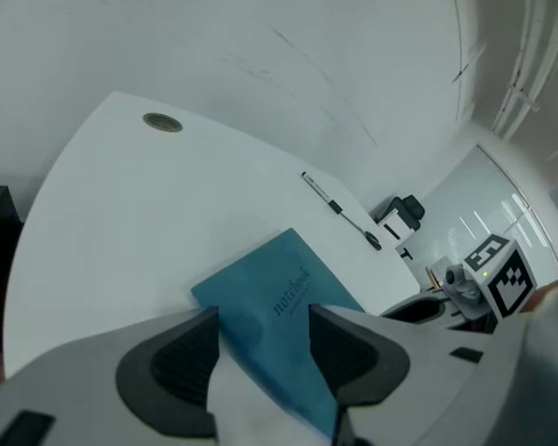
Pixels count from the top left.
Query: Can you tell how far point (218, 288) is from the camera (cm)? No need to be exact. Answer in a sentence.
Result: In this image, the depth of point (218, 288) is roughly 10 cm.
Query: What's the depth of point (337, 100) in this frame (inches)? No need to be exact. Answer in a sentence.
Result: From the viewpoint of this photo, point (337, 100) is 27 in away.
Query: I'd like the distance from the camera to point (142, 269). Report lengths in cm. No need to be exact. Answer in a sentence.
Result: The distance from the camera to point (142, 269) is 10 cm.
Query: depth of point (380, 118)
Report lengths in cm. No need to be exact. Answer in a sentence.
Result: Relative to the camera, point (380, 118) sits at a depth of 88 cm.
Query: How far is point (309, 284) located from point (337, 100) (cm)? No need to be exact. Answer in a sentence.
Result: Taking depth into account, point (309, 284) and point (337, 100) are 86 cm apart.
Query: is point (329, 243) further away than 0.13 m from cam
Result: yes
